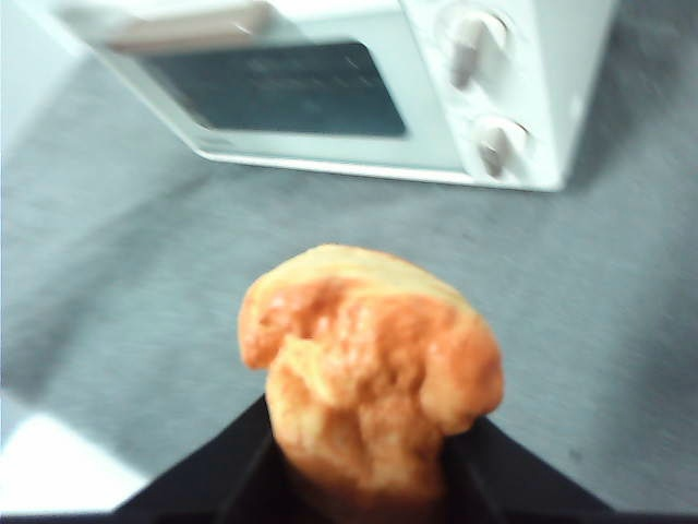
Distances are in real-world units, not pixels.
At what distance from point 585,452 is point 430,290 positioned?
0.796 feet

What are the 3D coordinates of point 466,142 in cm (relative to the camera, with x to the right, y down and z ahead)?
(7.2, -7.8, 32.6)

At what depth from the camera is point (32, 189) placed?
2.261 feet

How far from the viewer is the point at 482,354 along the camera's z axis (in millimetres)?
82

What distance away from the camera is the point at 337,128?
38.4 cm

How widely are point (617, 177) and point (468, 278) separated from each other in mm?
127

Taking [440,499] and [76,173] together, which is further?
[76,173]

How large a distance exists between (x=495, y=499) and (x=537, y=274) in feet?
0.960

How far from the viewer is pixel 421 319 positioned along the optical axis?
0.082m

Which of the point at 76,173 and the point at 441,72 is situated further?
the point at 76,173

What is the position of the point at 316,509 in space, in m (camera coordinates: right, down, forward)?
(-0.007, 0.041, 0.082)

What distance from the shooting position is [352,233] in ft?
1.389

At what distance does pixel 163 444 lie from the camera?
1.292 ft

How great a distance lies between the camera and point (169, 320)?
459 millimetres

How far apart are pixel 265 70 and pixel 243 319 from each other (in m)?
0.309

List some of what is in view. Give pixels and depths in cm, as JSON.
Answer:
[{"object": "golden-brown bread", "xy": [371, 360], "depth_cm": 7.8}, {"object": "oven", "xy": [327, 98], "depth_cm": 35.6}]

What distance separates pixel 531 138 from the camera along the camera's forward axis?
29.8cm

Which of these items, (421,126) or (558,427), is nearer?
(558,427)
